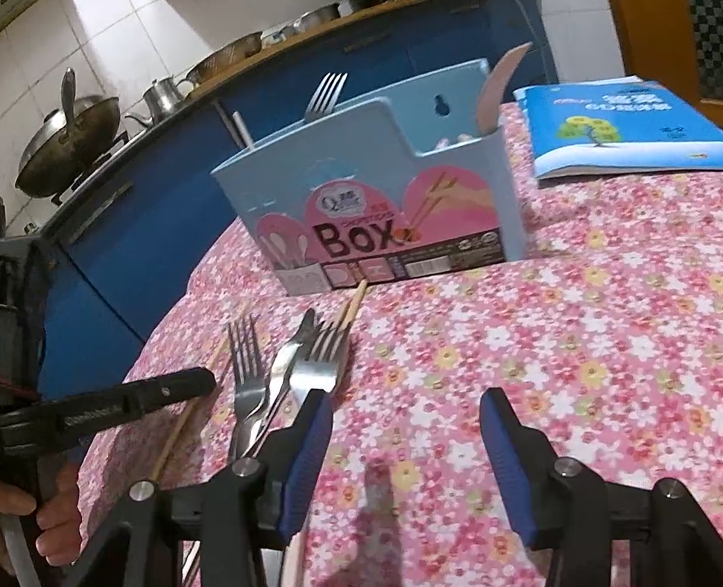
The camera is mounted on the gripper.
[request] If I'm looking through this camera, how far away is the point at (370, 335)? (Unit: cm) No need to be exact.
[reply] 21
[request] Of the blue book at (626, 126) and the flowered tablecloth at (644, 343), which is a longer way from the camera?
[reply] blue book
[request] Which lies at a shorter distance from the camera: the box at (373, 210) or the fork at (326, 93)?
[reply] box
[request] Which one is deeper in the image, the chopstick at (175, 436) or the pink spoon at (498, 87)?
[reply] chopstick
